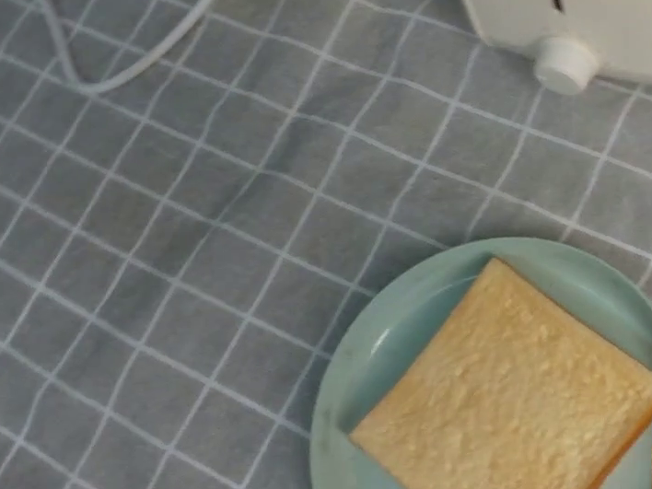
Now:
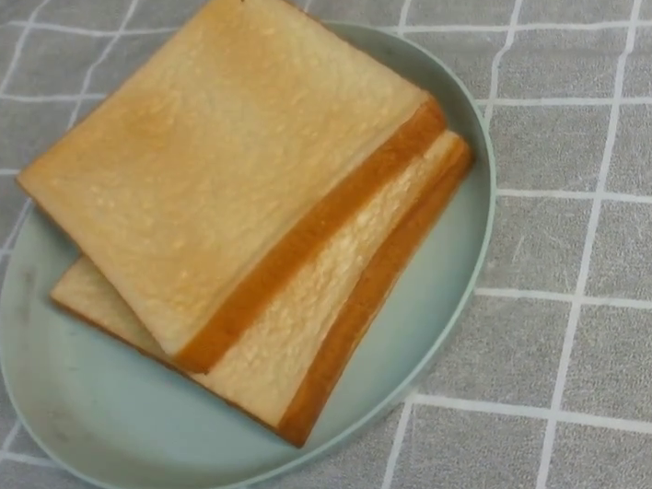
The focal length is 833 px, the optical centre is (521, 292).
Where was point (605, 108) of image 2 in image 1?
out of view
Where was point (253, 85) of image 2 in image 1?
[540, 323]
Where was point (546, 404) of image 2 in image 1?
out of view
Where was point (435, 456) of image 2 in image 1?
out of view
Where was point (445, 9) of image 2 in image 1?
out of view
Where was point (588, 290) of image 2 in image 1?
out of view
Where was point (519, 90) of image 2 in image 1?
out of view
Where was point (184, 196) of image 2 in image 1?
[477, 406]
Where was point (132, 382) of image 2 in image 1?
out of view
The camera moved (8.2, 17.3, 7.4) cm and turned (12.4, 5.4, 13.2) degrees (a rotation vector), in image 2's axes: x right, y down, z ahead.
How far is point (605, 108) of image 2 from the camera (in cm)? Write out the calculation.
Match in image 1: out of view, so can't triangulate
Depth by eye ≈ 30.1 cm
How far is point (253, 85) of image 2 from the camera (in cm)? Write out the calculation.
Match in image 1: (540, 323)
Lens distortion: small
With the camera's turn undone = (540, 323) rotated by (-12.4, -5.4, -13.2) degrees = (489, 510)
Shift in y = 510 - 85 = 425 px
Pixels from centre = 510 - 292 = 218 px
Depth = (focal length × move down - pixels from centre × move ahead) / shift = (833 × 17.3 - 218 × 7.4) / 425 = (14410.9 - 1613.2) / 425 = 12797.7 / 425 = 30.1 cm
